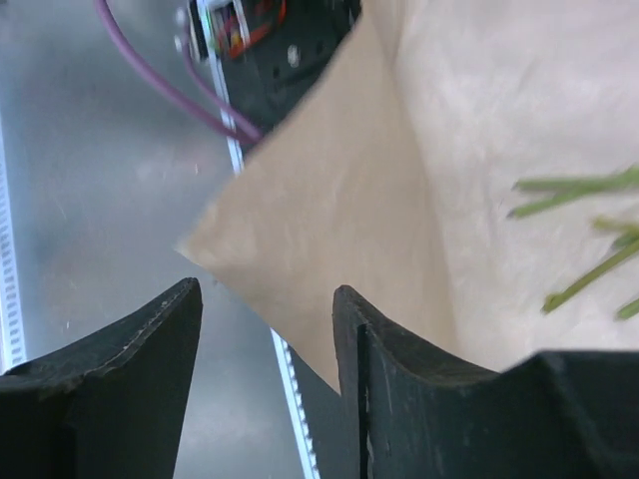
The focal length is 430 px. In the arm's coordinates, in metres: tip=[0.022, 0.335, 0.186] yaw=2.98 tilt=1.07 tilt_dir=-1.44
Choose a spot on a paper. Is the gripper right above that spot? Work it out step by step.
Paper: at (364, 235)
Where the gripper would land: (383, 288)
Gap right in the picture ≈ -0.009 m
Gap up in the picture ≈ 0.035 m
Picture right, in the arm's axes = (cos(yaw), sin(yaw)) = (cos(2.98), sin(2.98)) = (-0.987, 0.161)
Picture up, in the arm's axes = (-sin(yaw), cos(yaw)) = (-0.161, -0.987)
Move = gap right · picture right + gap up · picture up = -0.009 · (-0.987, 0.161) + 0.035 · (-0.161, -0.987) = (0.003, -0.036) m
Goal = tip + move = (0.022, 0.335) + (0.003, -0.036) = (0.025, 0.299) m
Length of the move = √(0.003² + (-0.036)²) = 0.036 m
Lined up (within 0.02 m)? 0.036 ≥ 0.02, so no
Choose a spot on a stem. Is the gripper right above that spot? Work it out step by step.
Stem: at (558, 298)
Where the gripper would land: (383, 288)
Gap right in the picture ≈ 0.098 m
Gap up in the picture ≈ -0.007 m
Picture right, in the arm's axes = (cos(yaw), sin(yaw)) = (cos(2.98), sin(2.98)) = (-0.987, 0.161)
Picture up, in the arm's axes = (-sin(yaw), cos(yaw)) = (-0.161, -0.987)
Move = gap right · picture right + gap up · picture up = 0.098 · (-0.987, 0.161) + (-0.007) · (-0.161, -0.987) = (-0.096, 0.023) m
Goal = tip + move = (0.022, 0.335) + (-0.096, 0.023) = (-0.074, 0.358) m
Length of the move = √((-0.096)² + 0.023²) = 0.099 m
Lined up (within 0.02 m)? 0.099 ≥ 0.02, so no
